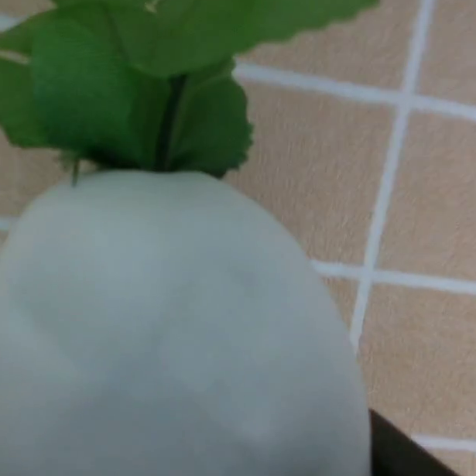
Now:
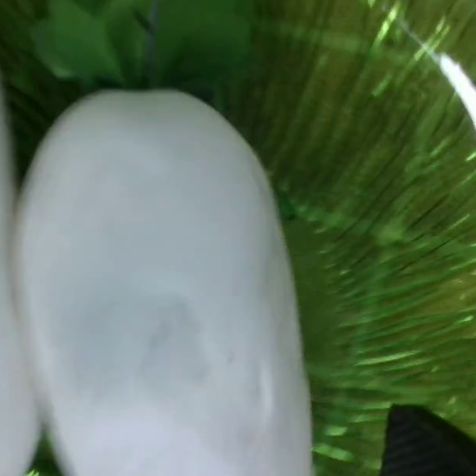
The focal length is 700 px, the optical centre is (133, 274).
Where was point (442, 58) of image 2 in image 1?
out of view
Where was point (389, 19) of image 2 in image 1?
out of view
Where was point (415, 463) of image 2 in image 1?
on the gripper
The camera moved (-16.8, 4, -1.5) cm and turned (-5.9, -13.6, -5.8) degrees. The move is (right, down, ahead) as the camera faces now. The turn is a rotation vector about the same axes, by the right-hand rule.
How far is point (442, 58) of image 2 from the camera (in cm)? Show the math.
Same point in image 1: out of view, so can't triangulate
Depth by eye ≈ 15.0 cm
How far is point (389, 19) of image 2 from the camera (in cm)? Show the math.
Same point in image 1: out of view, so can't triangulate
Depth by eye ≈ 14.8 cm
